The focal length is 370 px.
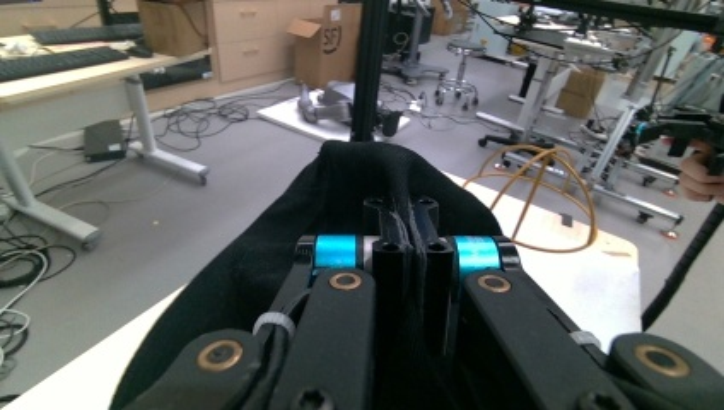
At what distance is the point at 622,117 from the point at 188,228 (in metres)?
2.301

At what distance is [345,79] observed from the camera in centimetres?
323.9

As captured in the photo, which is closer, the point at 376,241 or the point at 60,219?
the point at 376,241

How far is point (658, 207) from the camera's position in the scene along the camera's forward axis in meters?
1.911

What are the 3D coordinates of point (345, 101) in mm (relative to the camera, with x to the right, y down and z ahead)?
(-108, -672, 2413)

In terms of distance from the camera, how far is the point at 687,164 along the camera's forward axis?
1.634ft

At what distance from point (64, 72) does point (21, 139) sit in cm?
48.3

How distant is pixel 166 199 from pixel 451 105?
93.24 inches

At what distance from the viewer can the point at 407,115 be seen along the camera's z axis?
2868 mm

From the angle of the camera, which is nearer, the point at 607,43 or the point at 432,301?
the point at 432,301

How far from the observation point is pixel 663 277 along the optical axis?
159.5cm

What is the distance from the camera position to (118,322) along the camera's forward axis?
1185mm

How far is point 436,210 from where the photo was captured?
0.109 meters

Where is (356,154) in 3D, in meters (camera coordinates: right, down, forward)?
(-0.002, -0.018, 0.131)

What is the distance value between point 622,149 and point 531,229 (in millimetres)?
2282

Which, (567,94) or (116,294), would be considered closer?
(116,294)

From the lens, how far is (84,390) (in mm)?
406

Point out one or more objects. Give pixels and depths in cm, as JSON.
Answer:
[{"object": "brim", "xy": [408, 234], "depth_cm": 9.2}]
